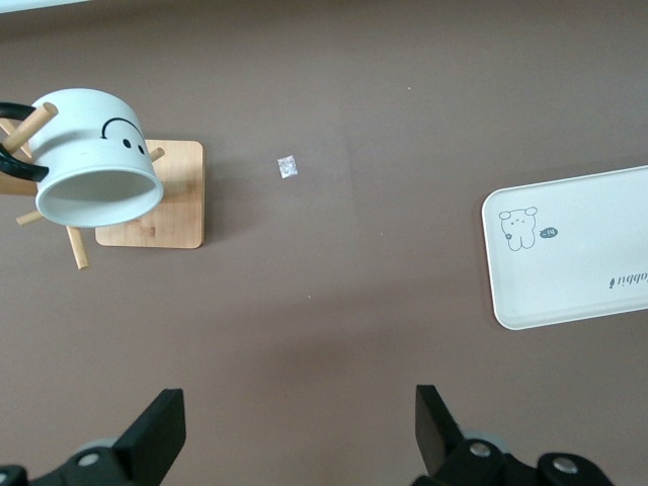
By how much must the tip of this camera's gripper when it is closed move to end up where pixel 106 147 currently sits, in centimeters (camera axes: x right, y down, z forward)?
(-16.0, -13.9, 13.6)

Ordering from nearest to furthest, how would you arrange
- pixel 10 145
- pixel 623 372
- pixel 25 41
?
pixel 10 145, pixel 25 41, pixel 623 372

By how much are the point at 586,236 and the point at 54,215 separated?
68.7cm

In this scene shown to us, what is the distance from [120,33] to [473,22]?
520 millimetres

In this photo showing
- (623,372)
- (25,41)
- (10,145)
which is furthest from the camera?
(623,372)

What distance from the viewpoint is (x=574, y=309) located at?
2.000 feet

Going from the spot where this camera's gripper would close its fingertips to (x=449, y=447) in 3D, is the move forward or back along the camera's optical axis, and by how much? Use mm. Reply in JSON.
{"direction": "back", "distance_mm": 52}

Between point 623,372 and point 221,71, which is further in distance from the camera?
point 623,372

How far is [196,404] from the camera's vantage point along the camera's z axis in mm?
618

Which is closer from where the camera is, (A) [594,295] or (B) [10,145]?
(B) [10,145]

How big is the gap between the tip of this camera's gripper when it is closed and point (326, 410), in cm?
49.8

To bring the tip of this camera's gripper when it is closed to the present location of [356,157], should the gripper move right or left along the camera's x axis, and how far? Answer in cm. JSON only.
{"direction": "right", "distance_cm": 5.5}

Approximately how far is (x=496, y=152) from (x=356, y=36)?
27.1cm

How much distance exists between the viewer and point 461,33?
576mm

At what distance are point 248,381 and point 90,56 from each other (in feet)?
1.785

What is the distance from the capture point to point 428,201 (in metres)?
0.596

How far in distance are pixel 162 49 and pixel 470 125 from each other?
1.546ft

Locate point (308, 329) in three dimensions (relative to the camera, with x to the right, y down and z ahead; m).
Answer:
(-0.029, 0.128, 0.610)

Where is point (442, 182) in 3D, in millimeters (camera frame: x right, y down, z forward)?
(175, -98, 594)

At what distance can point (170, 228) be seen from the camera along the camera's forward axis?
0.586 metres

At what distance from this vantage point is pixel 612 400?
62.4cm

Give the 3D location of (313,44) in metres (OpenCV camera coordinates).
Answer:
(-0.020, -0.300, 0.576)

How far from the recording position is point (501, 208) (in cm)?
59.5

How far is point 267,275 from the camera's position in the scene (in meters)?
0.603

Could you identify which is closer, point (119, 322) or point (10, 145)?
point (10, 145)

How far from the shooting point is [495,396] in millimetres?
621

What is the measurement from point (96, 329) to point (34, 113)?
445 millimetres
